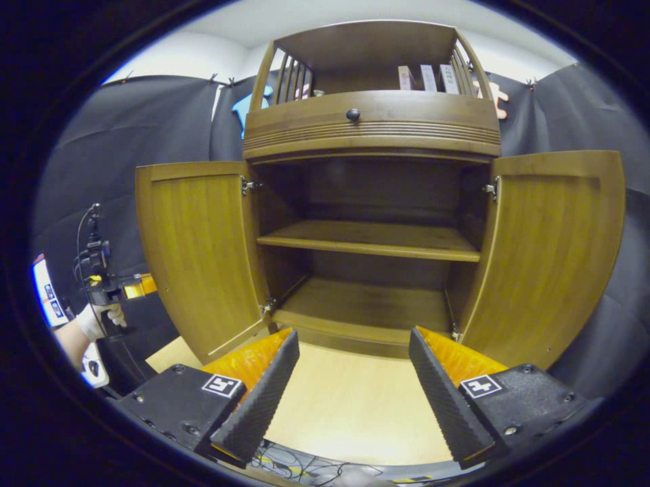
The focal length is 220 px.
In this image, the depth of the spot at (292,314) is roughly 636 mm.
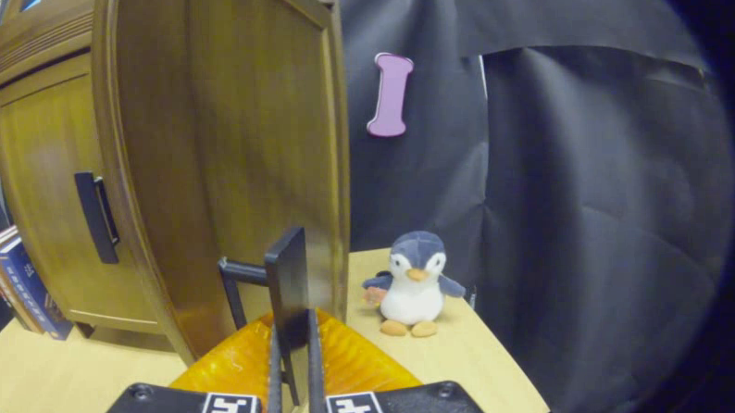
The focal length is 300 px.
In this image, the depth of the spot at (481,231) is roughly 1053 mm.
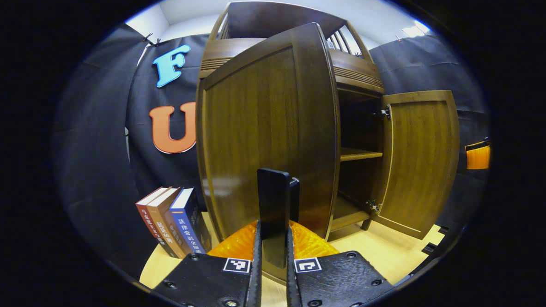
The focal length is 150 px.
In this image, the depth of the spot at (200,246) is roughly 304 mm.
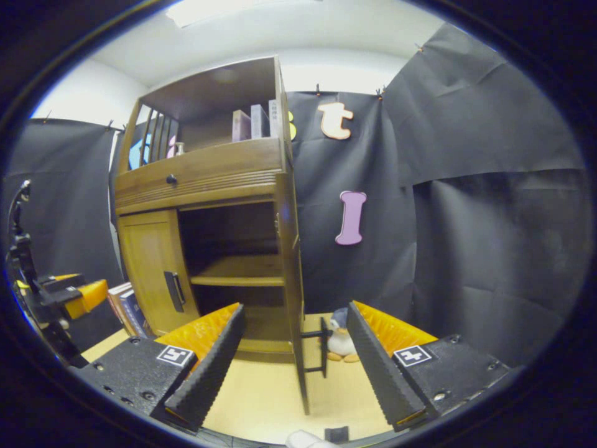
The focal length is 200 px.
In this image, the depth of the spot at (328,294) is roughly 987 mm.
